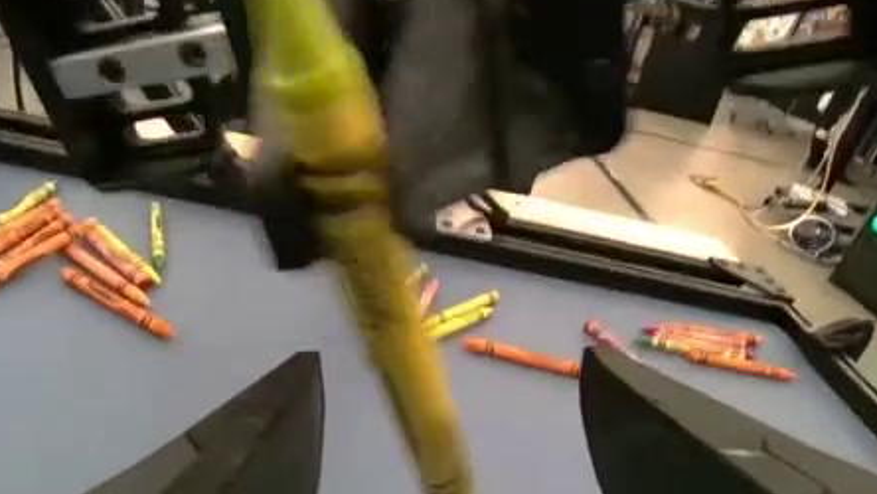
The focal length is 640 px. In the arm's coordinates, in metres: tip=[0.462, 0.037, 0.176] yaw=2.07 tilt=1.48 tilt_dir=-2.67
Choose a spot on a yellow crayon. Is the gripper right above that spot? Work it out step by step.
Yellow crayon: pixel (478, 317)
Going straight down, the gripper lands: below the image
Error right in the image ≈ 0.094 m
Error up in the image ≈ 0.322 m
Image right, in the arm's axes = (cos(yaw), sin(yaw)) = (cos(2.07), sin(2.07)) = (-0.479, 0.878)
Image up, in the arm's axes = (-sin(yaw), cos(yaw)) = (-0.878, -0.479)
Move = error right × image right + error up × image up = 0.094 × (-0.479, 0.878) + 0.322 × (-0.878, -0.479) = (-0.328, -0.072) m
Target = tip + move = (0.462, 0.037) + (-0.328, -0.072) = (0.134, -0.035) m
Distance to move = √((-0.328)² + (-0.072)²) = 0.336 m
Lined up (within 0.02 m)? 0.336 ≥ 0.02, so no
